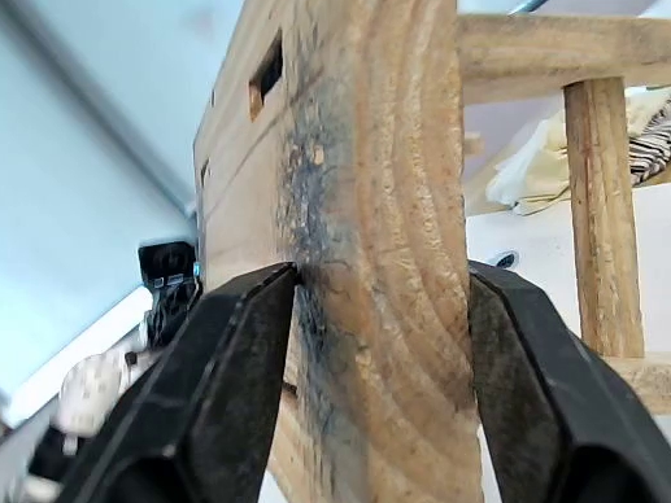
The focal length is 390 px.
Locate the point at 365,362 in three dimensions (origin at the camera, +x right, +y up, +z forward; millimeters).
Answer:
(6, -22, 77)

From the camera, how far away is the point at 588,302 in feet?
0.477

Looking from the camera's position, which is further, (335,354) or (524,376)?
(335,354)

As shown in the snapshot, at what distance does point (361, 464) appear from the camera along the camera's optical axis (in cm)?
8.1

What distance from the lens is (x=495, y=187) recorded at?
0.606 meters

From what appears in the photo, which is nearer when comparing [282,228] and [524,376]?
[524,376]

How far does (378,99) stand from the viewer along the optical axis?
77 mm

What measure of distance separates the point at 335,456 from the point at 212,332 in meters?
0.048

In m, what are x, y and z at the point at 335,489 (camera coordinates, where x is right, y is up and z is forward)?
(0.000, -0.057, 0.092)

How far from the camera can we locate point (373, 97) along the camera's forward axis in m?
0.077

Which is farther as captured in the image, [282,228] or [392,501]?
[282,228]

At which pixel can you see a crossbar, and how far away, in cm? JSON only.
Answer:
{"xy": [601, 209], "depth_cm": 14.5}

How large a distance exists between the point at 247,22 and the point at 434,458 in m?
0.148

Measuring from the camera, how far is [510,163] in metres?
0.588

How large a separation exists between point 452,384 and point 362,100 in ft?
0.195

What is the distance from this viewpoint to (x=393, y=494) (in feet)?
0.259

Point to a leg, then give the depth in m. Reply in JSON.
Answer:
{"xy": [596, 48], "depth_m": 0.118}

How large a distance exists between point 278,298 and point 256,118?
0.253 ft

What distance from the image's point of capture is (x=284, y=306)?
86 mm
